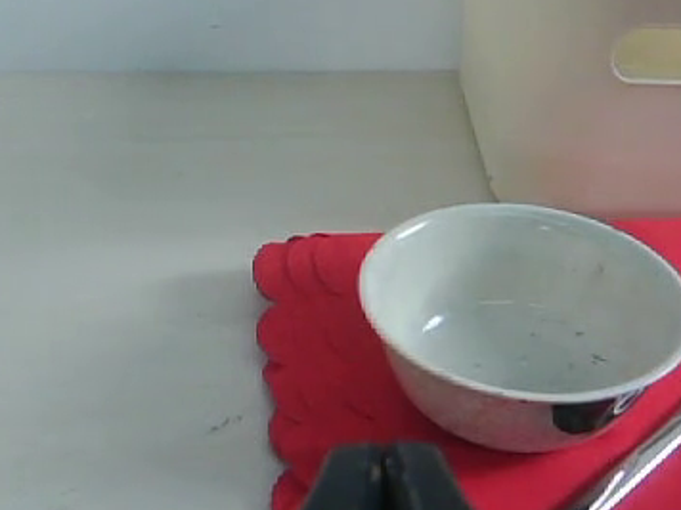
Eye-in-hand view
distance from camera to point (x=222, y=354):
40.5 cm
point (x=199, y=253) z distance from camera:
47.0 cm
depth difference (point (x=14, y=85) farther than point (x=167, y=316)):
20.2 cm
